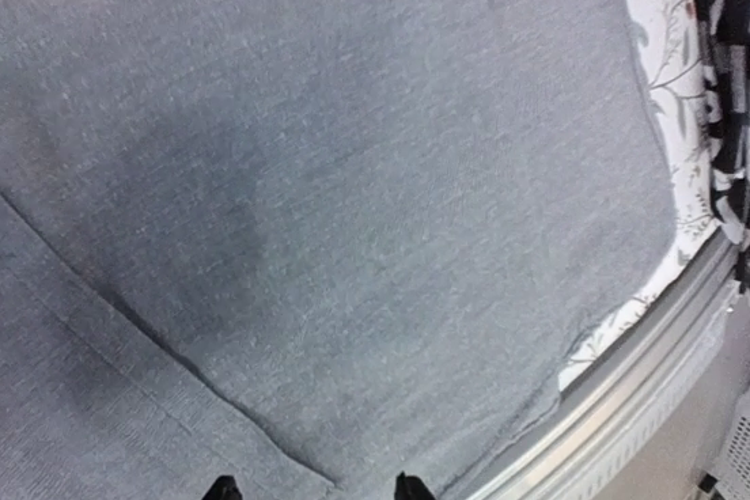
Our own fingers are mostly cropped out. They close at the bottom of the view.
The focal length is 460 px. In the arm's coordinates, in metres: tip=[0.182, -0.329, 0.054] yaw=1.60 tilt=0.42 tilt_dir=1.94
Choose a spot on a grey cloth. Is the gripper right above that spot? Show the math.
Grey cloth: pixel (349, 181)
Where the gripper would land: (256, 385)
Offset right in the image: about 0.031 m
Offset up in the image: about 0.059 m
Image right, in the arm's axes = (cos(yaw), sin(yaw)) = (cos(1.60), sin(1.60)) = (-0.029, 1.000)
Image up, in the arm's axes = (-sin(yaw), cos(yaw)) = (-1.000, -0.029)
Move = offset right * image right + offset up * image up = 0.031 * (-0.029, 1.000) + 0.059 * (-1.000, -0.029) = (-0.060, 0.029) m
Target = tip + move = (0.182, -0.329) + (-0.060, 0.029) = (0.122, -0.300) m
Length of the move = sqrt((-0.060)^2 + 0.029^2) = 0.067 m
Lined up (within 0.02 m)? 0.067 >= 0.02, so no
